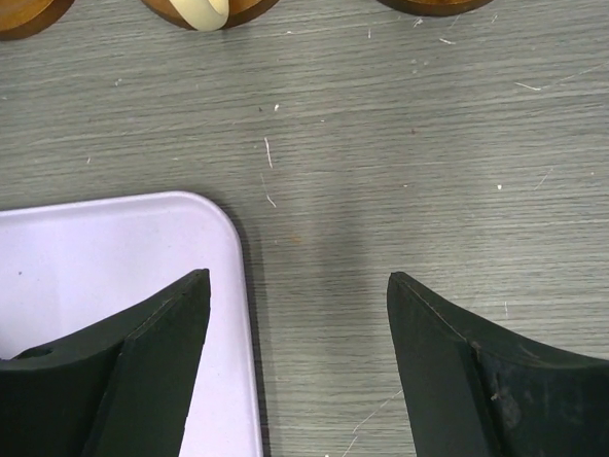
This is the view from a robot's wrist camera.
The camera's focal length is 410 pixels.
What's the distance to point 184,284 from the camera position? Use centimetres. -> 12.7 cm
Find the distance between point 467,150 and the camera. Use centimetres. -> 20.8 cm
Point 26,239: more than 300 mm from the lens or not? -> Nope
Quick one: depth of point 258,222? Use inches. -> 8.7 in
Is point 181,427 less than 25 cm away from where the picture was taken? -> Yep
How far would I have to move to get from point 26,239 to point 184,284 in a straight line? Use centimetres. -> 16.5 cm
